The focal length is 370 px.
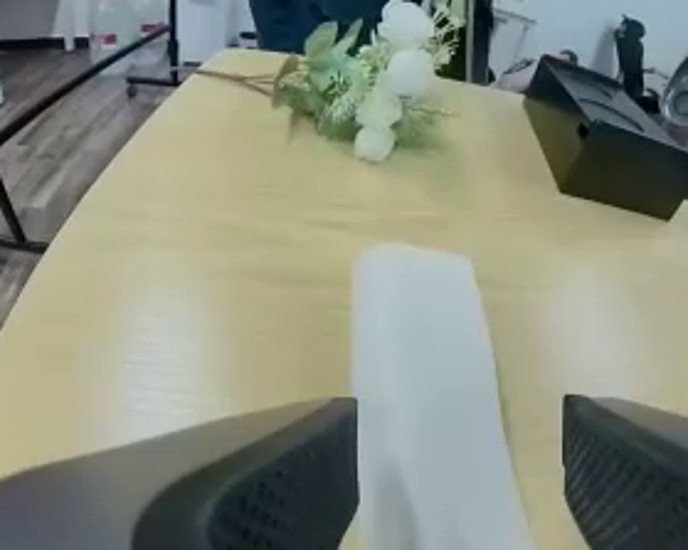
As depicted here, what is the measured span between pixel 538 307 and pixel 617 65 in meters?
3.881

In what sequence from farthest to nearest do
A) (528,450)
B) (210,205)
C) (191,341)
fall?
1. (210,205)
2. (191,341)
3. (528,450)

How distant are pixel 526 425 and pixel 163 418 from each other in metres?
0.172

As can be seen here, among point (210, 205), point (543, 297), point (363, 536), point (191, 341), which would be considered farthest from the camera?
point (210, 205)

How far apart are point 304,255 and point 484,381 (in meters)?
0.132

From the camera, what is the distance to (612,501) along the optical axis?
6.4 cm

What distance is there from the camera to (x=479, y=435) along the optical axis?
16.3 centimetres

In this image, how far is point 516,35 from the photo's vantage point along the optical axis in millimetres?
2258

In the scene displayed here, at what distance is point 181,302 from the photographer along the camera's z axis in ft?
0.709

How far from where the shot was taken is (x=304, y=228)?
262 mm

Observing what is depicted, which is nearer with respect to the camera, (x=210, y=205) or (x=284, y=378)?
(x=284, y=378)

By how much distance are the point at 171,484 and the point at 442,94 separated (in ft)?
1.669

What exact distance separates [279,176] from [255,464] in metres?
0.257

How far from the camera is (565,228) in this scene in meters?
0.285

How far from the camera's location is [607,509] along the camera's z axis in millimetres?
66

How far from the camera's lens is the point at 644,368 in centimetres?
19.0

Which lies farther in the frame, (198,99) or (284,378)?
(198,99)

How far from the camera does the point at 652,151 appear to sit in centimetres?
26.2

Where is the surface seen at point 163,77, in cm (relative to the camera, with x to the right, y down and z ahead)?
(-115.0, -112.6, 212.3)

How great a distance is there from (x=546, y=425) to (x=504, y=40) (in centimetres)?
305.9

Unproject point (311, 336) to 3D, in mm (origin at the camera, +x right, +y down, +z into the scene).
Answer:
(-17, 33, 207)

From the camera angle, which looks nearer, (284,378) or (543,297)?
(284,378)

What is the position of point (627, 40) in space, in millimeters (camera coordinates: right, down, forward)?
(2402, -2092, 2259)
